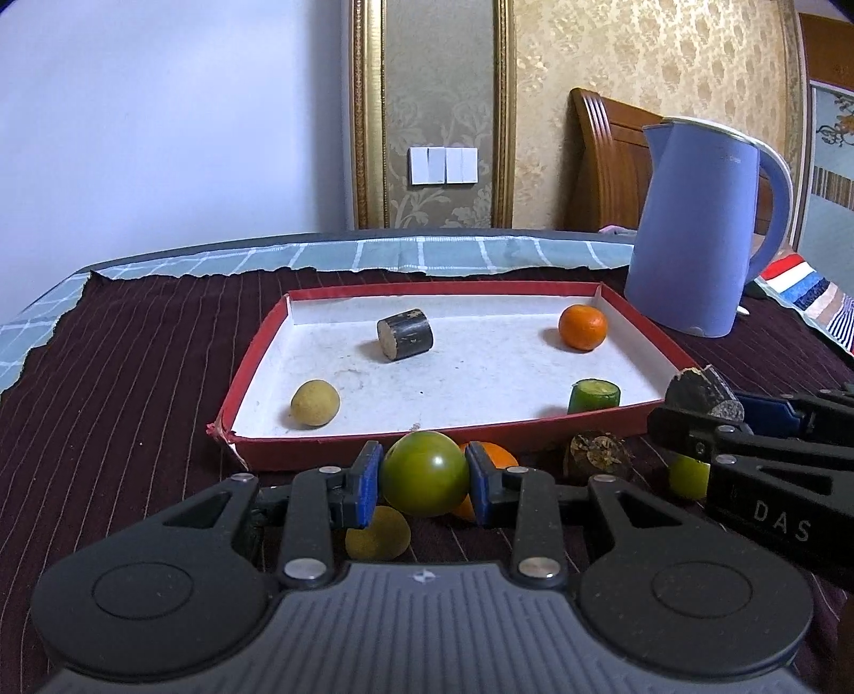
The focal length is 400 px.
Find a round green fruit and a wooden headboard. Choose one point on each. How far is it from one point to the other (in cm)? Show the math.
Round green fruit: at (425, 468), depth ~ 12.9 cm
Wooden headboard: at (612, 184), depth ~ 96.7 cm
Difference in the image plane ~ 74.1 cm
Depth difference = 96.7 - 12.9 = 83.8 cm
Distance = sqrt(difference in the image plane**2 + depth difference**2) = sqrt(74.1**2 + 83.8**2) = 111.9 cm
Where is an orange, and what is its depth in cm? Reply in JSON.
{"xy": [582, 326], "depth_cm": 31.3}
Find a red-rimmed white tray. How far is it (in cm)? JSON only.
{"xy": [496, 377], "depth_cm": 29.5}
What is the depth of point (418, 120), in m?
0.794
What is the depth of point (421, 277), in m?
0.457
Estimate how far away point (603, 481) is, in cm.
9.0
